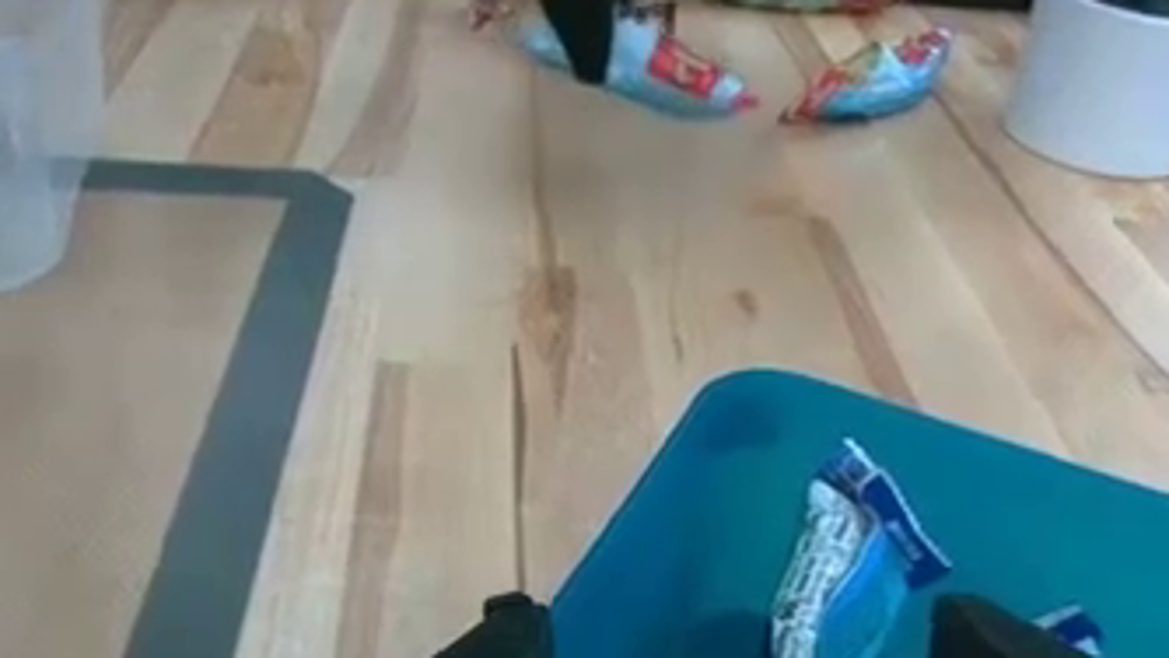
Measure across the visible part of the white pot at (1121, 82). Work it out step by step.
Physical span ≈ 7.3 cm
Opposite edges: (1097, 173), (1139, 10)
Span in pixels = √((1139 − 1097)² + (173 − 10)²) = 168 px
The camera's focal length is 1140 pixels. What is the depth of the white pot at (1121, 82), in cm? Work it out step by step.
Distance from the camera = focal length × physical span ÷ span in pixels = 1140 × 7.3 ÷ 168 = 49.5 cm
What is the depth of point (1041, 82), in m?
0.54
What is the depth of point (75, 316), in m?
0.36
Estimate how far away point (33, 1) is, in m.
0.56
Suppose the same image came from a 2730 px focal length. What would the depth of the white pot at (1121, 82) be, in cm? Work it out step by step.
Distance from the camera = focal length × physical span ÷ span in pixels = 2730 × 7.3 ÷ 168 = 118.6 cm
